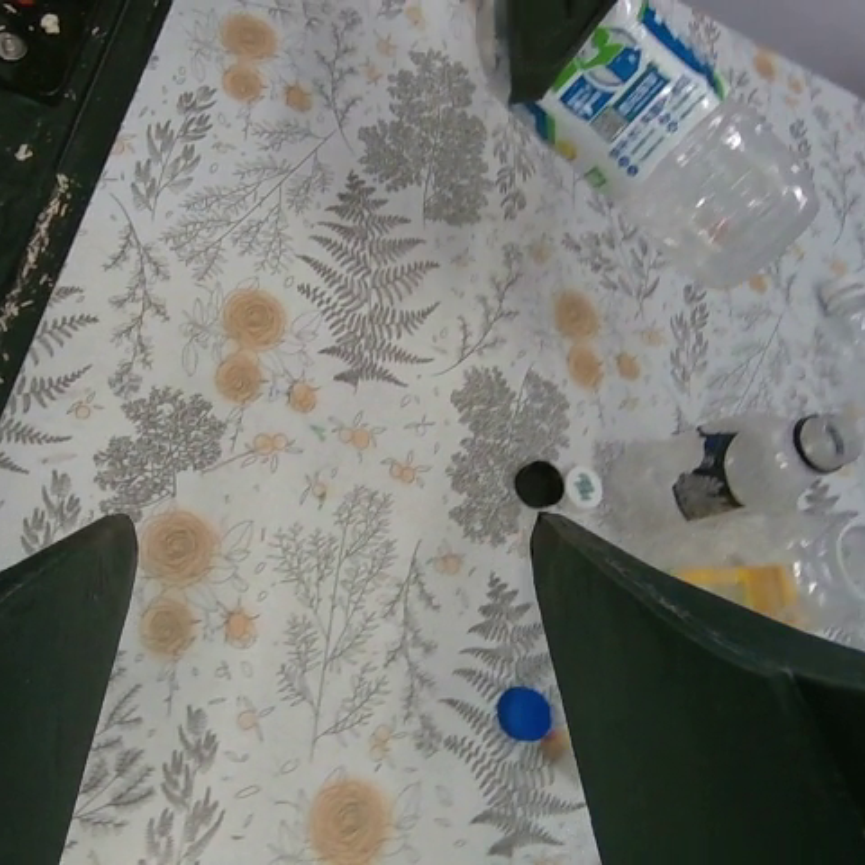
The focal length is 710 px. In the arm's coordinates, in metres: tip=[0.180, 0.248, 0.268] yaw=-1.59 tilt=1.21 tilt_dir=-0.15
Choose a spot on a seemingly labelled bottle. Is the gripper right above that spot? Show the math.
Seemingly labelled bottle: at (637, 112)
Spot straight below the gripper: (177, 615)
Error right in the image ≈ 0.147 m
Error up in the image ≈ 0.193 m
Image right, in the arm's axes = (cos(yaw), sin(yaw)) = (cos(-1.59), sin(-1.59)) = (-0.019, -1.000)
Image up, in the arm's axes = (-sin(yaw), cos(yaw)) = (1.000, -0.019)
Move = error right × image right + error up × image up = 0.147 × (-0.019, -1.000) + 0.193 × (1.000, -0.019) = (0.190, -0.151) m
Target = tip + move = (0.180, 0.248) + (0.190, -0.151) = (0.370, 0.097) m
Distance to move = √(0.190² + (-0.151)²) = 0.243 m
Lined up (within 0.02 m)? 0.243 ≥ 0.02, so no
